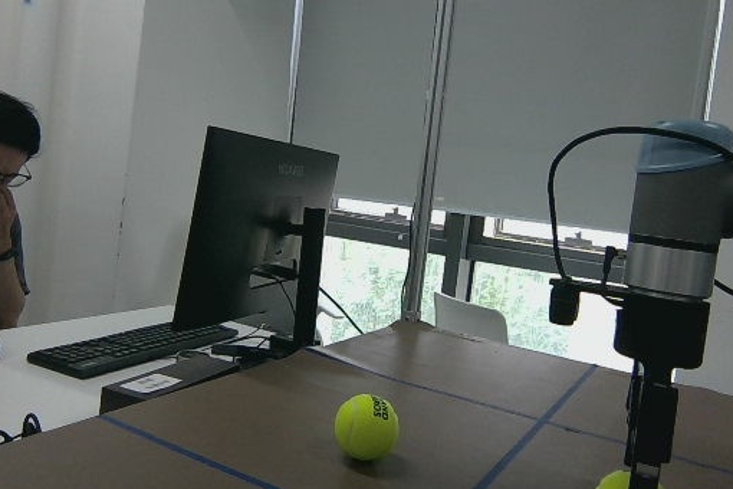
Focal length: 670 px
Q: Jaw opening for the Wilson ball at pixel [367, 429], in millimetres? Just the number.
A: 68
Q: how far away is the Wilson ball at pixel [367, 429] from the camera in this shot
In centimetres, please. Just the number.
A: 68.6
